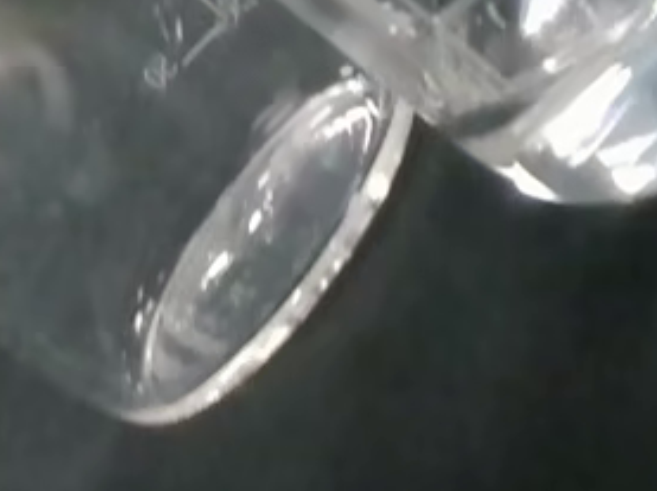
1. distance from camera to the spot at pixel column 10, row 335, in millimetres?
The depth is 188mm.
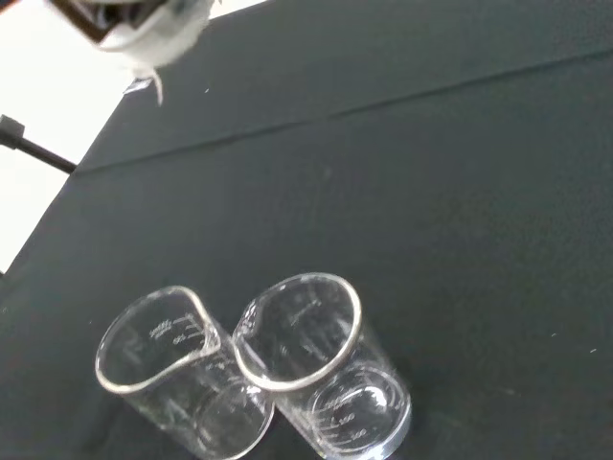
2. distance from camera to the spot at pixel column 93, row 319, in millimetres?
The depth is 510mm.
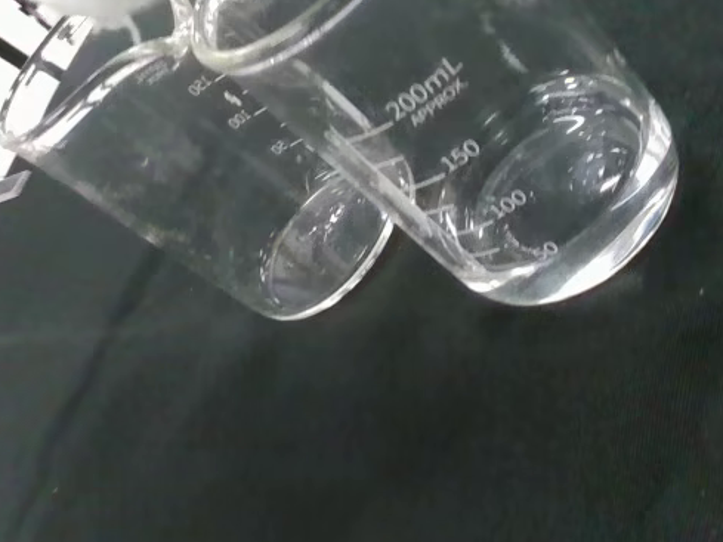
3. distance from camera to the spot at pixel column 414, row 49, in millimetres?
The depth is 164mm.
